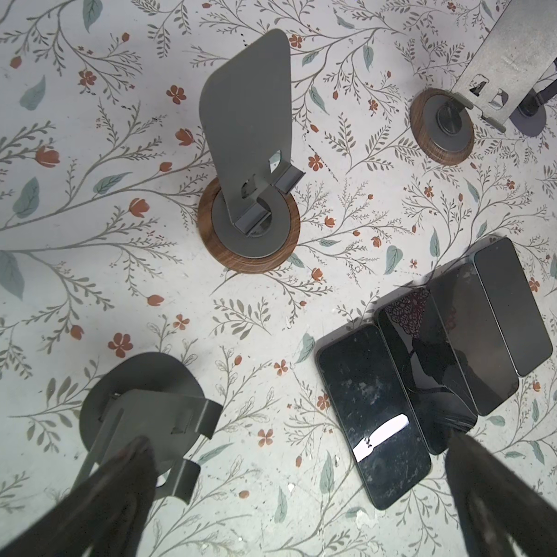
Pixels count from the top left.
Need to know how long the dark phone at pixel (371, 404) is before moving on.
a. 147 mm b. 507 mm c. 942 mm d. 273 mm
a
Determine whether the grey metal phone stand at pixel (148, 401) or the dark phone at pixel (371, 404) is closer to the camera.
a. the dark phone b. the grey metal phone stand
b
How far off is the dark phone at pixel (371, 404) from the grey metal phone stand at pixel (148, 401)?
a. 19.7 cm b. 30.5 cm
a
